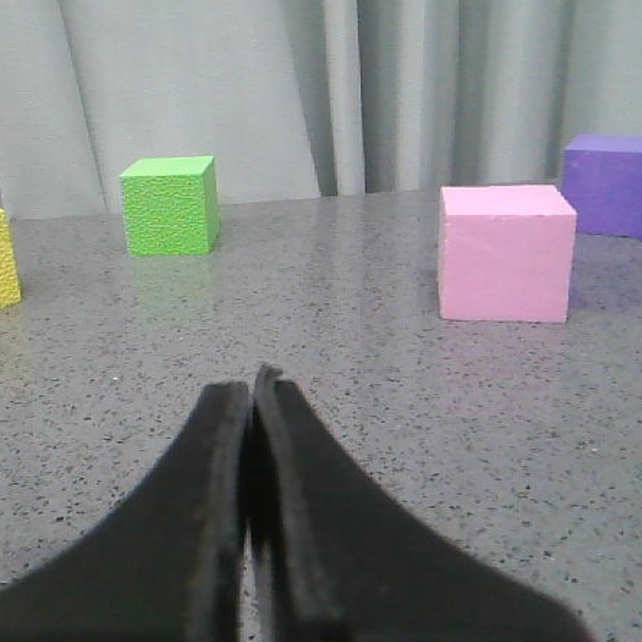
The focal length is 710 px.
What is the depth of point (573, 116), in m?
0.681
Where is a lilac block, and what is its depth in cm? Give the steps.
Pixel: (612, 172)
Edge pixels: (608, 235), (616, 135)
Size in the image = √((616 - 608)² + (235 - 135)²) = 100 px
Real size ≈ 7.1 cm
Depth = focal length · real size / size in the image = 710 · 7.1 / 100 = 50.4 cm
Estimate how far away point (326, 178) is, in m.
0.664
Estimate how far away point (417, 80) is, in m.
0.636
